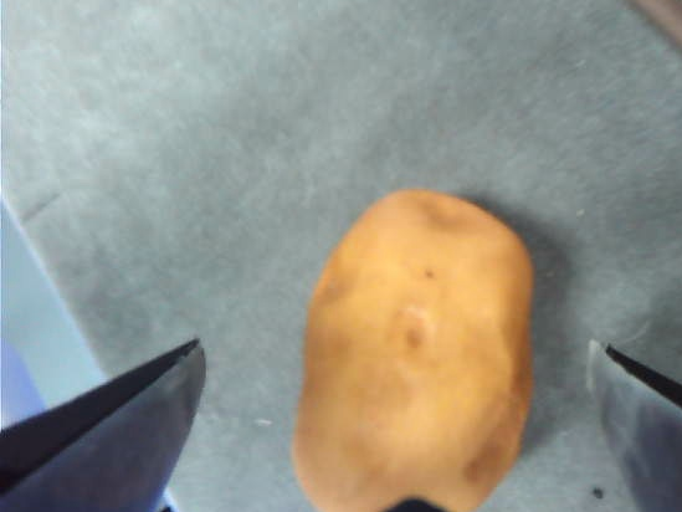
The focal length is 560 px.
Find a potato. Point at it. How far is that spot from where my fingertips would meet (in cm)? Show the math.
Where the fingertips would meet: at (406, 354), depth ≈ 13.4 cm
Potato: at (415, 403), depth ≈ 12.6 cm
Ahead = object depth - fingertip depth = 12.6 - 13.4 = -0.8 cm
Right of the fingertips ≈ 0.2 cm
Down from the fingertips ≈ 0.9 cm
Straight-line distance = sqrt(ahead^2 + right^2 + down^2) = sqrt((-0.8)^2 + 0.2^2 + 0.9^2) = 1.2 cm
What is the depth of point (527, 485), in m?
0.172
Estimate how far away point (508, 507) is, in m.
0.172
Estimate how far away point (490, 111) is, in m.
0.187
